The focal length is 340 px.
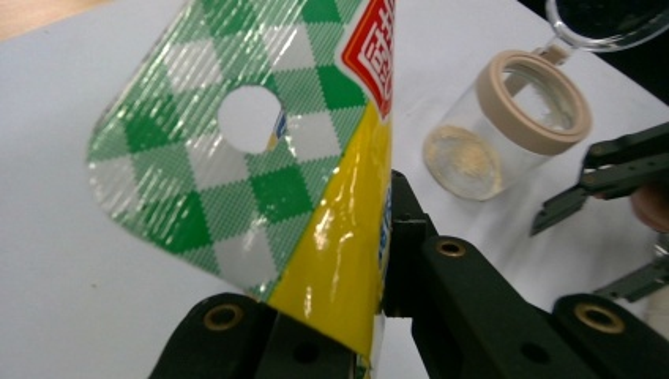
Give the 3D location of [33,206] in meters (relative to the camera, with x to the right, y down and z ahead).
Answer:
(-0.175, 0.009, 0.197)

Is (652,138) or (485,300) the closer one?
(485,300)

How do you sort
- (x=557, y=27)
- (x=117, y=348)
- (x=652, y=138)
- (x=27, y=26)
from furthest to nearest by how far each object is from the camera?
(x=27, y=26), (x=557, y=27), (x=652, y=138), (x=117, y=348)

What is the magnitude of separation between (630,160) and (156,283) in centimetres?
31.0

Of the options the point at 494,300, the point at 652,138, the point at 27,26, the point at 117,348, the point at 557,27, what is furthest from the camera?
the point at 27,26

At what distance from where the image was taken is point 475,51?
1.280 ft

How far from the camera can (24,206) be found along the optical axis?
19.6 centimetres

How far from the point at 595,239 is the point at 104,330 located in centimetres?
38.3

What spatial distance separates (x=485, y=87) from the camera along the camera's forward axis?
224 millimetres

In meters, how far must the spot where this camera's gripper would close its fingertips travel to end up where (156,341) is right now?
0.152

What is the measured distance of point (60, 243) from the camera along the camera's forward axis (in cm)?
19.2

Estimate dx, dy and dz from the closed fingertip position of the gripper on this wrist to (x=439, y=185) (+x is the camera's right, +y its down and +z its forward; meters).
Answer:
(0.079, -0.006, 0.177)

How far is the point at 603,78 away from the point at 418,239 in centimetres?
50.7

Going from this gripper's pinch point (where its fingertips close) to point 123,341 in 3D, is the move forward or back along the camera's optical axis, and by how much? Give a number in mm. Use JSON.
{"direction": "forward", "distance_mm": 68}

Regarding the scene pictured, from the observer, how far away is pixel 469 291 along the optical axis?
63 millimetres

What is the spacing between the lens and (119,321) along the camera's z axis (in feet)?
0.602

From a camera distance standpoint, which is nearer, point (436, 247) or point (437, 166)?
point (436, 247)

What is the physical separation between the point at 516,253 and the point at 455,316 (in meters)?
0.255

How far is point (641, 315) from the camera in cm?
28.5

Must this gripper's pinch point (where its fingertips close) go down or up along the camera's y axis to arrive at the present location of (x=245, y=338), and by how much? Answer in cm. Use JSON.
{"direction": "down", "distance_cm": 2.2}

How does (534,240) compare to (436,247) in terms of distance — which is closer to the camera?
(436,247)

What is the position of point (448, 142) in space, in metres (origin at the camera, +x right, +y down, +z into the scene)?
(0.090, -0.037, 0.269)

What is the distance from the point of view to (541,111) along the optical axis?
25.4cm

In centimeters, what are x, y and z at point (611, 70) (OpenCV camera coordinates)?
(36.8, -15.9, 45.1)

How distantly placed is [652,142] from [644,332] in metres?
0.225

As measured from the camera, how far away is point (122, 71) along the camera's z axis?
254 millimetres

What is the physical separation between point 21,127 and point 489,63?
1.007ft
